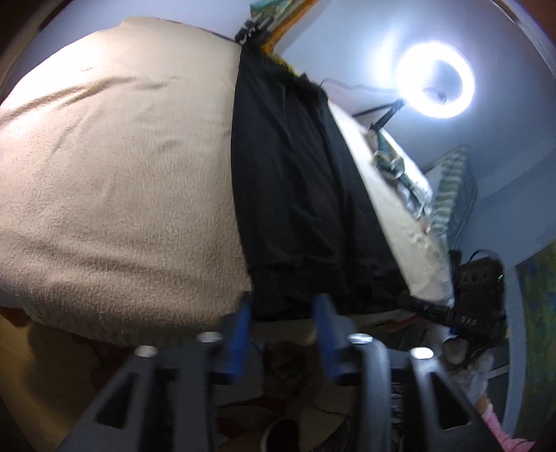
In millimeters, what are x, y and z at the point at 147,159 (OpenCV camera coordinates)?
(-92, -55, 119)

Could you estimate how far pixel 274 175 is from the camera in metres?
0.185

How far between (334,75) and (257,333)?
0.717 meters

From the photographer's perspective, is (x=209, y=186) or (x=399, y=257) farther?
(x=399, y=257)

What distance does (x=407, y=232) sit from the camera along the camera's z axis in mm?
404

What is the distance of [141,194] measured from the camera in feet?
0.356

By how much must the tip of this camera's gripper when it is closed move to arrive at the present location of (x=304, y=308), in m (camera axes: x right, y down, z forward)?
(0.017, 0.013, 0.011)

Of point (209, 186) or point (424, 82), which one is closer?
point (209, 186)

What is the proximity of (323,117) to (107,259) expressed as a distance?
412 millimetres

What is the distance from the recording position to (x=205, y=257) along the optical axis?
12.2 cm

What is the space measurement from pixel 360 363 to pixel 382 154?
20.11 inches

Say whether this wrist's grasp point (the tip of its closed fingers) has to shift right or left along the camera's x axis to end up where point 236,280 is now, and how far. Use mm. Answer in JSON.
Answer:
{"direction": "left", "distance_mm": 27}

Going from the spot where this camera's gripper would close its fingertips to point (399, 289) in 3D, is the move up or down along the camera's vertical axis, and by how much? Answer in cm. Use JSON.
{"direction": "down", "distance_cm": 2.6}

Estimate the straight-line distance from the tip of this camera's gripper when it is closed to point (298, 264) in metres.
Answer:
0.032

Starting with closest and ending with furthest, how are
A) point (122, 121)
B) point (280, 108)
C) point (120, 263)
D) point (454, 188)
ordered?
point (120, 263) < point (122, 121) < point (280, 108) < point (454, 188)

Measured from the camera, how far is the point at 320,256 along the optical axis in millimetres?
173

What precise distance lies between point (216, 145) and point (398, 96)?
72.6 centimetres

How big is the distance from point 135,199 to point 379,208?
0.351 metres

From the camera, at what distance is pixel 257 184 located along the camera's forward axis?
0.547 ft

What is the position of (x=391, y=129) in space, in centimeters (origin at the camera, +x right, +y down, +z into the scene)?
(45.9, -44.9, 70.6)

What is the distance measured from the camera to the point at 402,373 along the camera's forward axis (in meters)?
0.057

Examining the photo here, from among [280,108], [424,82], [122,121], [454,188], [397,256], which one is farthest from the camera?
[454,188]

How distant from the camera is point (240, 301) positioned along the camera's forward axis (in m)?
0.107

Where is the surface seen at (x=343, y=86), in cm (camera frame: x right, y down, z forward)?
(20.8, -49.9, 54.5)

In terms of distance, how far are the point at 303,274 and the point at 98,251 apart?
0.447 feet

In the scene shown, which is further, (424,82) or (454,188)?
(454,188)

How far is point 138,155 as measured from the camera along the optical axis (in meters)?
0.115
